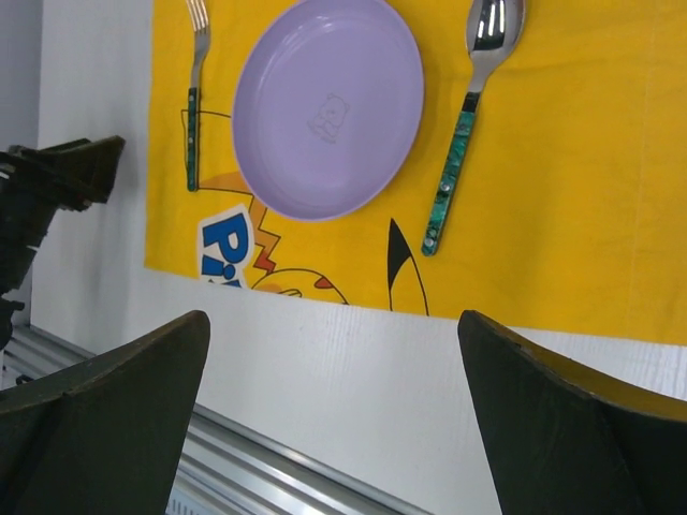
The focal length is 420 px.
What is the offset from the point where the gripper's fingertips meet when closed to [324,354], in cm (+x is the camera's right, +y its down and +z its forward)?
(-1.4, 7.0, 25.5)

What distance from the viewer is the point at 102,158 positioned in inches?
19.08

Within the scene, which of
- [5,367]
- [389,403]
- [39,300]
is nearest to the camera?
[389,403]

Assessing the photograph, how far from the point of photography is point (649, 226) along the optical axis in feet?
0.89

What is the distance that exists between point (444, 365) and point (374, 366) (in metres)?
0.07

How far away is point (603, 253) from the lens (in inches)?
11.25

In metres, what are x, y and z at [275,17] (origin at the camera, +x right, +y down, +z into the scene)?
(-0.068, -0.243, 0.416)

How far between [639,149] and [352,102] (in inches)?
8.75

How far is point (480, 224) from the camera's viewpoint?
32.6 cm

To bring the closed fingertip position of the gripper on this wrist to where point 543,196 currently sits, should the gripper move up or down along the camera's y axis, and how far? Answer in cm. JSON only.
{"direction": "up", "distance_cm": 6.7}

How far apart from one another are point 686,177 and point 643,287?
0.07 m

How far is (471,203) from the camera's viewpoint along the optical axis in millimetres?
328

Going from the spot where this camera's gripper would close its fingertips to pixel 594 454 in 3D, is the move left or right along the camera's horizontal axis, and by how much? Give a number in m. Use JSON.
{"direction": "right", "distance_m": 0.047}

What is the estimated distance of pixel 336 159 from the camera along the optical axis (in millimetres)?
384

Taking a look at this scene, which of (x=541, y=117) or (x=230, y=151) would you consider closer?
(x=541, y=117)

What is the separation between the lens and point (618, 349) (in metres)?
0.28

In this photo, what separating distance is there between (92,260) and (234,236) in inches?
10.86

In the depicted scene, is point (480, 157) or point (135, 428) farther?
point (480, 157)

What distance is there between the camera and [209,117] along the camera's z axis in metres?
0.47

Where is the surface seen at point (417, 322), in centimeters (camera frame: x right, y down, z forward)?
(6.2, 5.2, 35.6)

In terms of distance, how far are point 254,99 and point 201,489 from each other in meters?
0.45

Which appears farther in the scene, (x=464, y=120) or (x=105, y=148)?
(x=105, y=148)

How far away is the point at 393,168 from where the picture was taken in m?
0.34

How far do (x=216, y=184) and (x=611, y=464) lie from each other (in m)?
0.45

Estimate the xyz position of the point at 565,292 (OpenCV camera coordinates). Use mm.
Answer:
(158, 22, 298)

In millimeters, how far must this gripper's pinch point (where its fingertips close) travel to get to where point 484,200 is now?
218

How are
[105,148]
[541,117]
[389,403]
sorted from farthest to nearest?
1. [105,148]
2. [389,403]
3. [541,117]
